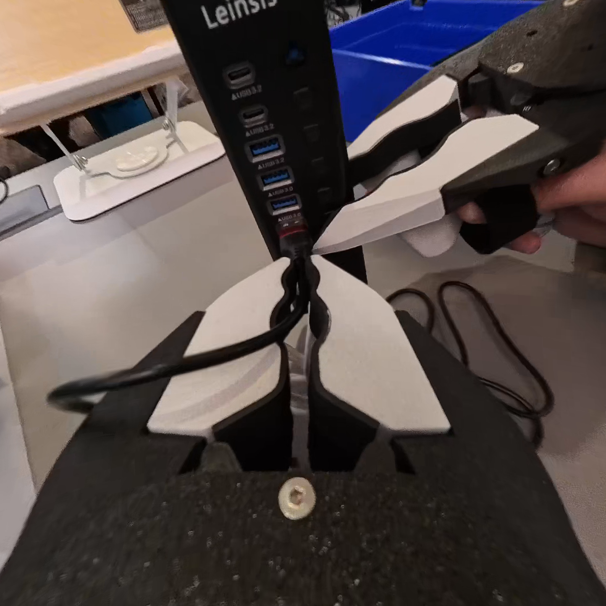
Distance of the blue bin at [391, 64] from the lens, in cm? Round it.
27 cm
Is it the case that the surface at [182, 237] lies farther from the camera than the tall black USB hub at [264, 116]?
yes
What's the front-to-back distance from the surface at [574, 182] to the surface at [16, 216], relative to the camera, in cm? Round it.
26 cm
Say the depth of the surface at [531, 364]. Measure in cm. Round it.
20 cm
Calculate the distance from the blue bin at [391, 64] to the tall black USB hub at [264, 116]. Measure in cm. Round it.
24 cm
